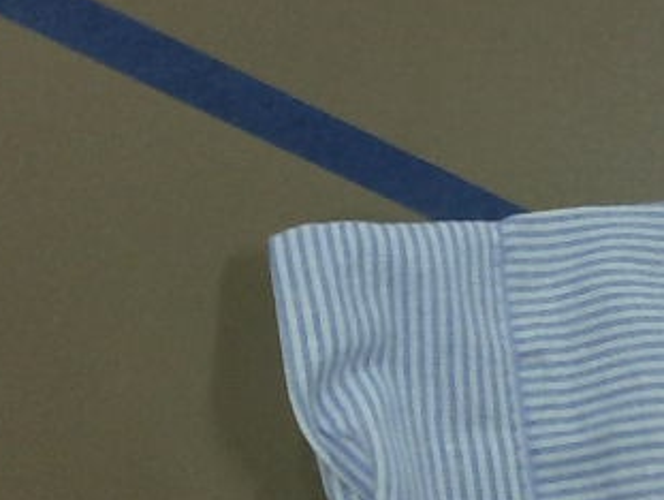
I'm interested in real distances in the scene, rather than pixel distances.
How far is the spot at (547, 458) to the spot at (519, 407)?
They're about 1.0 cm apart.
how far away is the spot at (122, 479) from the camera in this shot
That's 16.4 cm.
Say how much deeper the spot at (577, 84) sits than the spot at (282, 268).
2.6 cm behind.
